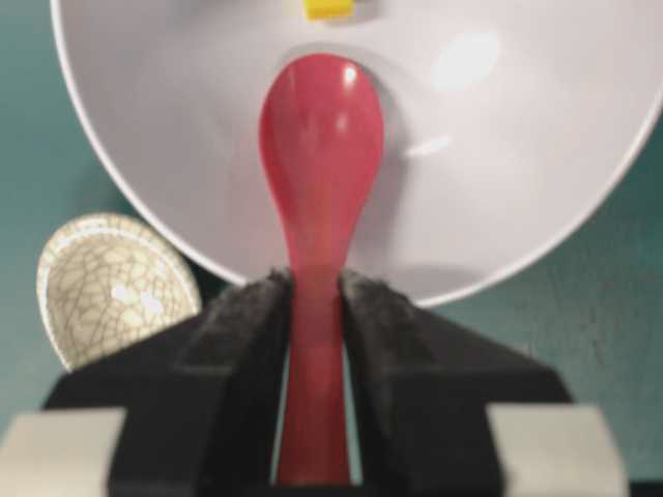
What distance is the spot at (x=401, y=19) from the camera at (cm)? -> 20.8 cm
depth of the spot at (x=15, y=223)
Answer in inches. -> 10.6 in
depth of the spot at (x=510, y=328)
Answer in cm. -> 25.3 cm
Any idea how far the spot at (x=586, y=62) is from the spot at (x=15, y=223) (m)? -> 0.216 m
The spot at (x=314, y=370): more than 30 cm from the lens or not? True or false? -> false
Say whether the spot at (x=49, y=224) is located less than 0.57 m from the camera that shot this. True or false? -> true
